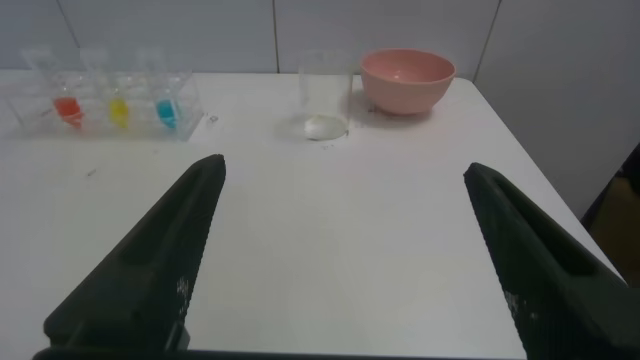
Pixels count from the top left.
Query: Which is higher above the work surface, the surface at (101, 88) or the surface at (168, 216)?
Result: the surface at (168, 216)
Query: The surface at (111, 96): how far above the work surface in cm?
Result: 5.1 cm
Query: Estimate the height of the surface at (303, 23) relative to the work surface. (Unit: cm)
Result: 9.4 cm
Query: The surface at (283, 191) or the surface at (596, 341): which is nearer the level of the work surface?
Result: the surface at (283, 191)
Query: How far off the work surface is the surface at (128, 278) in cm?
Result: 19.9 cm
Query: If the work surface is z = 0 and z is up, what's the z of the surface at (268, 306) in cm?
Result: 0.0 cm
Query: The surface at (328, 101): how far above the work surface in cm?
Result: 5.4 cm
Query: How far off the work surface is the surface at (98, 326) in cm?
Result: 20.0 cm
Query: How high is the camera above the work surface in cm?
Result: 26.2 cm
